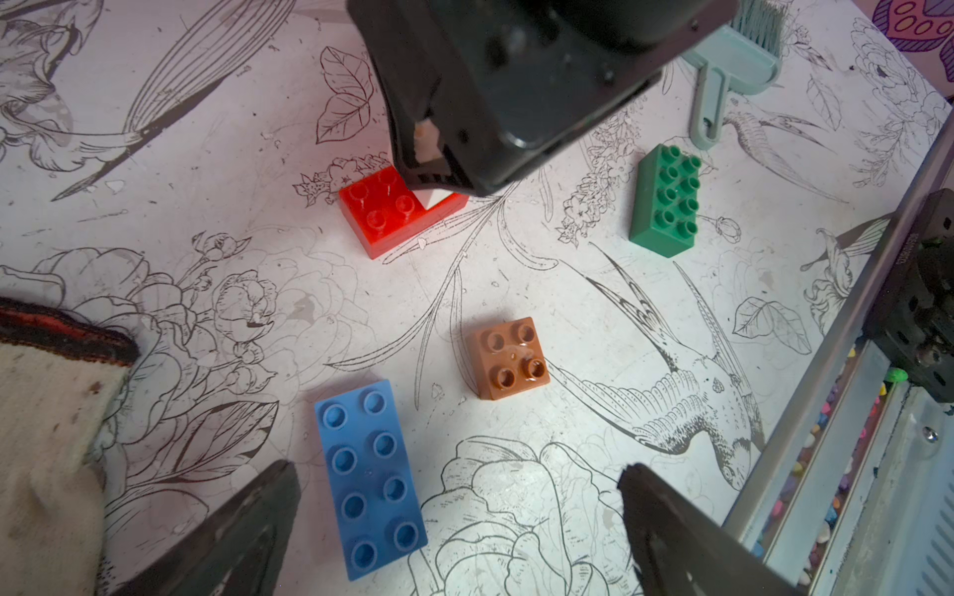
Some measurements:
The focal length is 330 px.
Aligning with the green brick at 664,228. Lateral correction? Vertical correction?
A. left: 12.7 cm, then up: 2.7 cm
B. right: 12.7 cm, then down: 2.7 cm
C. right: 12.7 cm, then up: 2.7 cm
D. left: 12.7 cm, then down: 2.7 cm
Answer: C
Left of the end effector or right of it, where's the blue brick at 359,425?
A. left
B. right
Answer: A
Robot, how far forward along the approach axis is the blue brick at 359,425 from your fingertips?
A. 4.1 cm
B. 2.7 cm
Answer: A
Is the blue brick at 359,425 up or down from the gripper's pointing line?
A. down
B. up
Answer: A
